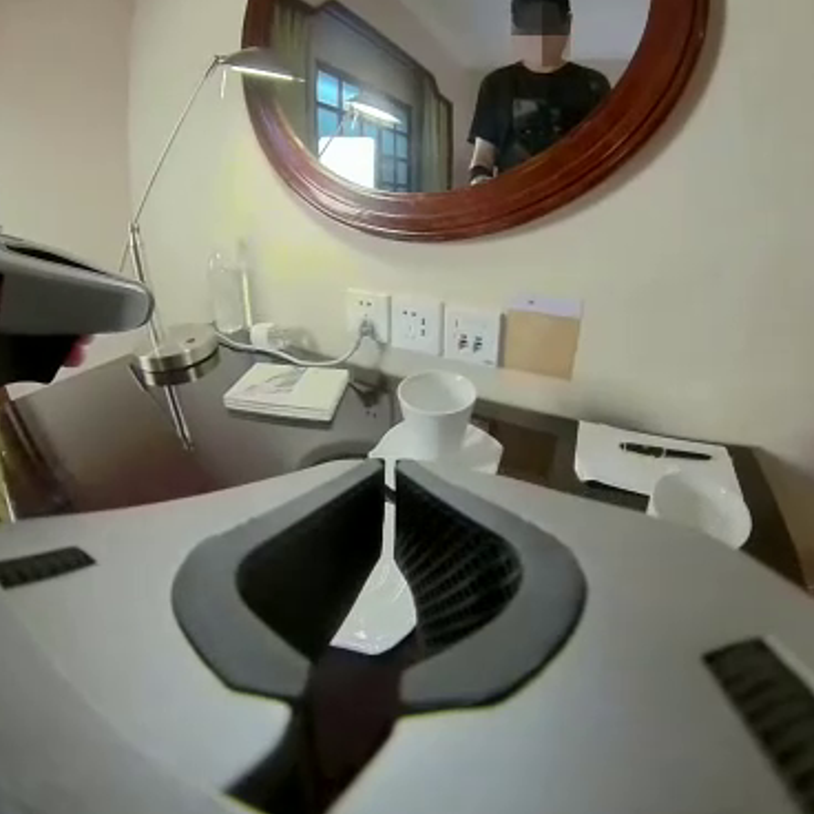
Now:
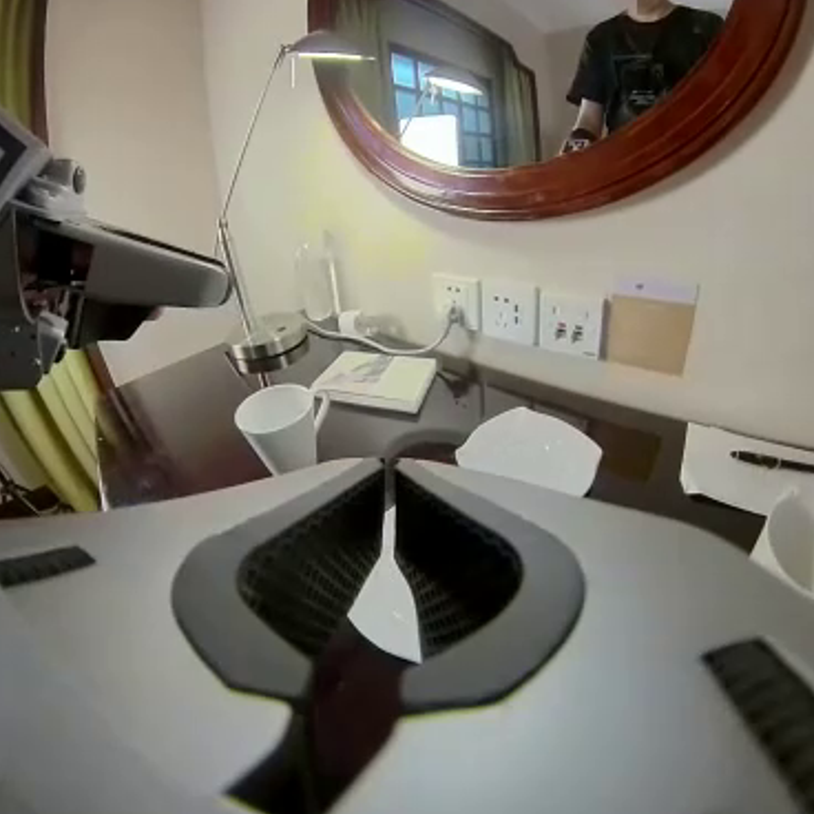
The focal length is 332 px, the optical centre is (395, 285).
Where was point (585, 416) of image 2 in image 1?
[486, 418]
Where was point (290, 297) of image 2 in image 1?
[200, 308]
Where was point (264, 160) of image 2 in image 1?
[182, 166]
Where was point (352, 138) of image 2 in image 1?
[275, 153]
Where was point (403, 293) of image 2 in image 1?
[316, 306]
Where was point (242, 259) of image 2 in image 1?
[151, 267]
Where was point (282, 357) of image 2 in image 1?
[191, 369]
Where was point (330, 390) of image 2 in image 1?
[243, 401]
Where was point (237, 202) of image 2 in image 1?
[150, 207]
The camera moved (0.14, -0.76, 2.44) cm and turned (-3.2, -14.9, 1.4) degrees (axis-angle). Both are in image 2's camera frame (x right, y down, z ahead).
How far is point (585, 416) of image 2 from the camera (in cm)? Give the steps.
In image 1: (486, 418)
Lens distortion: too large to triangulate
Depth ≈ 37.8 cm
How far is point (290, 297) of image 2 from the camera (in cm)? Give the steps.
In image 1: (200, 308)
Lens distortion: too large to triangulate
Depth ≈ 97.6 cm
